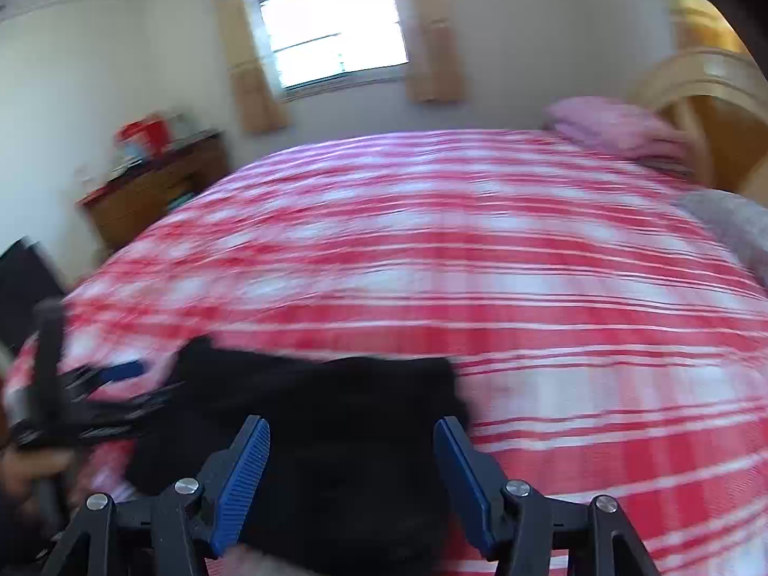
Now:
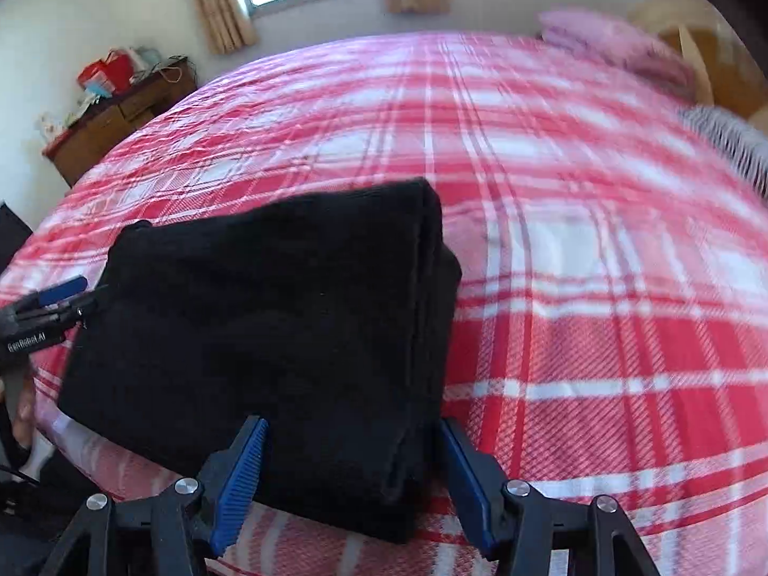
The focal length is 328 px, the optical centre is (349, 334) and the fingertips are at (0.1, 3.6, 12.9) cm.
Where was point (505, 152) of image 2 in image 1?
[515, 291]
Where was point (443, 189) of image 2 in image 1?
[461, 336]
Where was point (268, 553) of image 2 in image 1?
out of view
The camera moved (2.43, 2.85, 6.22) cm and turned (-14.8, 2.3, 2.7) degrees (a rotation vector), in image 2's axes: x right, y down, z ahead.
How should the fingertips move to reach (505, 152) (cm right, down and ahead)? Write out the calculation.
Same point in image 1: (515, 291)
Lens distortion: too large to triangulate
Depth by eye: about 22.6 cm
Right of the camera: about 13.4 cm
Down from the camera: about -15.6 cm
From the fingertips = (right, down, depth) - fingertips = (13.4, -15.6, 22.6) - (0.1, 3.6, 12.9) = (13.3, -19.2, 9.7) cm
Between the fingers? no
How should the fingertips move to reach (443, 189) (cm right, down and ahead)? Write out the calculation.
Same point in image 1: (461, 336)
Lens distortion: too large to triangulate
Depth by eye: about 20.4 cm
Right of the camera: about 6.5 cm
Down from the camera: about -10.1 cm
From the fingertips = (right, down, depth) - fingertips = (6.5, -10.1, 20.4) - (0.1, 3.6, 12.9) = (6.4, -13.7, 7.5) cm
Between the fingers? no
